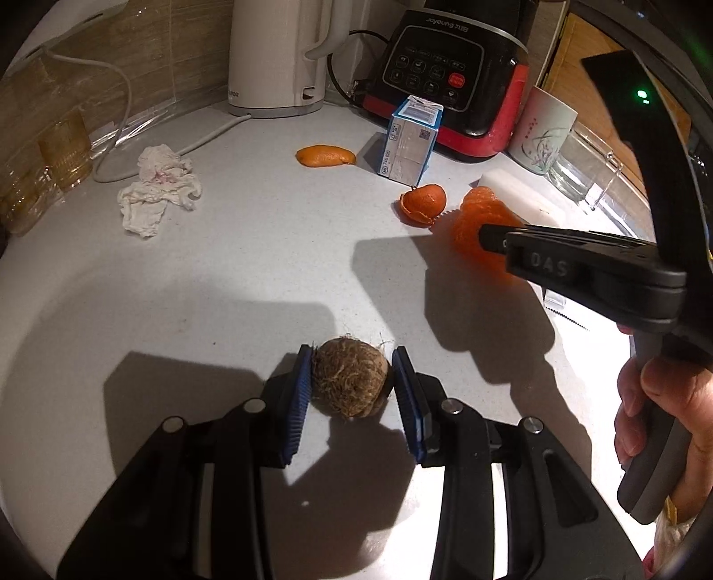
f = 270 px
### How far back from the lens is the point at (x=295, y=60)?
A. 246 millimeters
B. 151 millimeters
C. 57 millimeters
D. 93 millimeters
A

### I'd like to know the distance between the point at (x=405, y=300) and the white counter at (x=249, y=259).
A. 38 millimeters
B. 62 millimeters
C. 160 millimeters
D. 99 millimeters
D

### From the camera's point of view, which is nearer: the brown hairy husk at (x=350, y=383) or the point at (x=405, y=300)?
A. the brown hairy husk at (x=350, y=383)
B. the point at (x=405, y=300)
A

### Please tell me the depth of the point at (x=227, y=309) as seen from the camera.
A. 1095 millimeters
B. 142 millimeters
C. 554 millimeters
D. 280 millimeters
B

